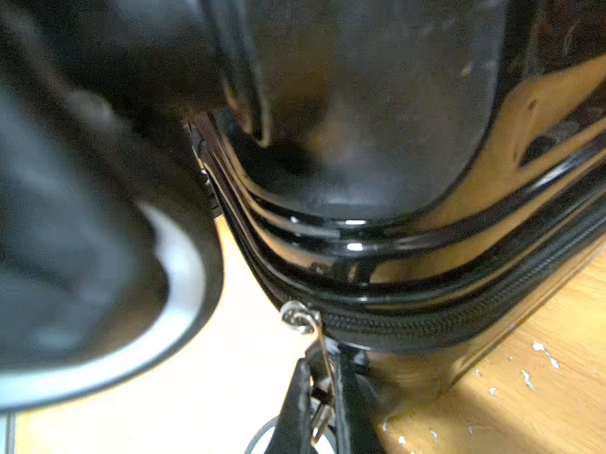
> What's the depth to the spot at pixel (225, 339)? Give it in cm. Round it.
Roughly 23 centimetres
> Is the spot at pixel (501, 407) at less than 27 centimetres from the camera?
Yep
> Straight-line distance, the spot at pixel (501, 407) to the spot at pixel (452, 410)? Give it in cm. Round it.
Roughly 3 centimetres
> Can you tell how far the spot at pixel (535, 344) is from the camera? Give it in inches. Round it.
Roughly 7 inches
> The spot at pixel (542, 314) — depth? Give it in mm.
Roughly 183 millimetres
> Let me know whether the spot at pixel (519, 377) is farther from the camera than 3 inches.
Yep
